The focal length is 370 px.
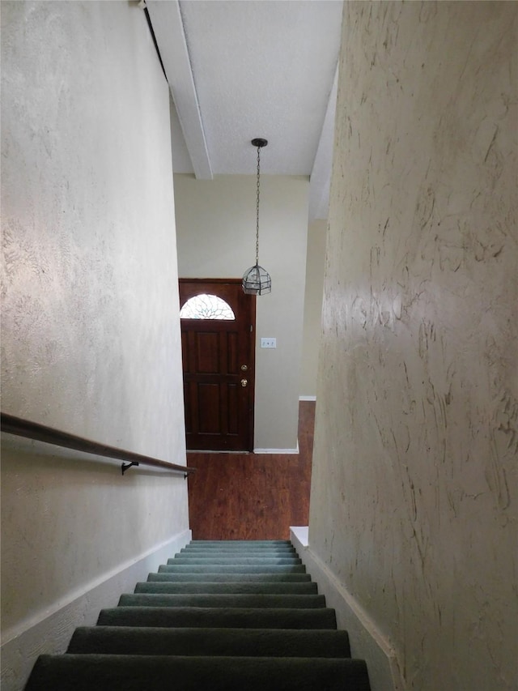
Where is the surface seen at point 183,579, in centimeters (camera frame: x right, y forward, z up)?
(-38, 186, -116)

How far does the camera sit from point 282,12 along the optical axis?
1.98 m

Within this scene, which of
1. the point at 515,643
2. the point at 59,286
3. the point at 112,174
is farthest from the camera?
the point at 112,174

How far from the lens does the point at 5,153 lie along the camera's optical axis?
0.82 meters

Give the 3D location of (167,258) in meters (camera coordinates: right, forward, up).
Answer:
(-0.60, 2.43, 0.56)

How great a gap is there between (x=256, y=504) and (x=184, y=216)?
3195 millimetres

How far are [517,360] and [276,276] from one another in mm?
3934

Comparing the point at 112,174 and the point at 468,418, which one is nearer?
the point at 468,418

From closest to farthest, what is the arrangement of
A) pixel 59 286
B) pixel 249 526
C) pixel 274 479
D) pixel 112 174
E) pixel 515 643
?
pixel 515 643
pixel 59 286
pixel 112 174
pixel 249 526
pixel 274 479

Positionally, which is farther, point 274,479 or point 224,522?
point 274,479

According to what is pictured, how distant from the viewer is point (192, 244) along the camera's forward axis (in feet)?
14.1

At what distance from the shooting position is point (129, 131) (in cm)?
166

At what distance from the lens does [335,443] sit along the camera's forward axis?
4.73 ft

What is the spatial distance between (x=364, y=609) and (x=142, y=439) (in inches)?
49.8

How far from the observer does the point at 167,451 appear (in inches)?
96.2

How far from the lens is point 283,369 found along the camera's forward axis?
178 inches

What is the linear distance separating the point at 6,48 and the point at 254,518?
364cm

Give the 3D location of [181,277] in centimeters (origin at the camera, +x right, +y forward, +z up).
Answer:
(-90, 435, 79)

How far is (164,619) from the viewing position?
4.32ft

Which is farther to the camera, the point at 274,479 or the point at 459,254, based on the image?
the point at 274,479

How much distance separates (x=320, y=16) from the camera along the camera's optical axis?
6.63 feet

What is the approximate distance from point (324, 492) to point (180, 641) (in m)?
0.76

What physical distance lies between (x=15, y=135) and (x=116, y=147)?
0.72 m
